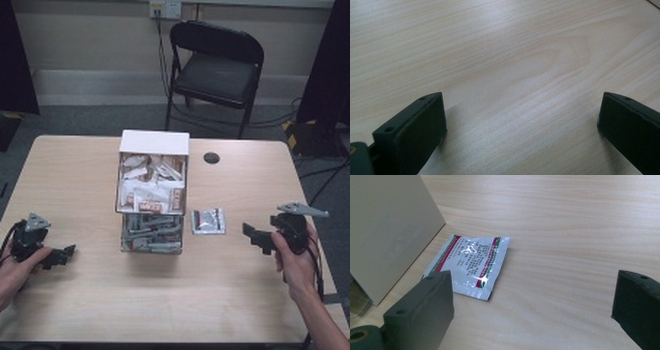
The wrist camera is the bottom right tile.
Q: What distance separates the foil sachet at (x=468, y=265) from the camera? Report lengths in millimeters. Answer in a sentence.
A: Along the camera's viewing axis, the foil sachet at (x=468, y=265) is 216 mm out.
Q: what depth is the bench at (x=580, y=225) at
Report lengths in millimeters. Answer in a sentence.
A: From the viewpoint of this photo, the bench at (x=580, y=225) is 226 mm away.
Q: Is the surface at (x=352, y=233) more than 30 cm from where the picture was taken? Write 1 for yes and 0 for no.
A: 0
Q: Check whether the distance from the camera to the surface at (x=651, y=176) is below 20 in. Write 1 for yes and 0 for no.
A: 1
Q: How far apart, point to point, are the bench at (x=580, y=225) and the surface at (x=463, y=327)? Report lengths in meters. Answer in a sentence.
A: Between the bench at (x=580, y=225) and the surface at (x=463, y=327), the distance is 0.158 m.
